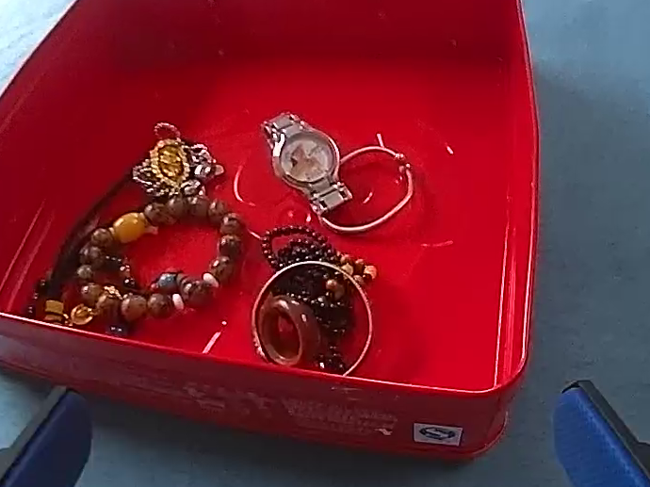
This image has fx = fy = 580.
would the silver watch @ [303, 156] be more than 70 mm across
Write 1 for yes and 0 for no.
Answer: 0
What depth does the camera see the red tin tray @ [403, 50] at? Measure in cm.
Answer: Approx. 32.4 cm
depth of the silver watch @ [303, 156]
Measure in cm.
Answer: Approx. 26.7 cm
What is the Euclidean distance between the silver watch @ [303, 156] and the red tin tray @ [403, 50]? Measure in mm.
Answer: Approx. 106 mm
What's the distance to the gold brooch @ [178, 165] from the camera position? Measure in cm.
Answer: Approx. 28.6 cm
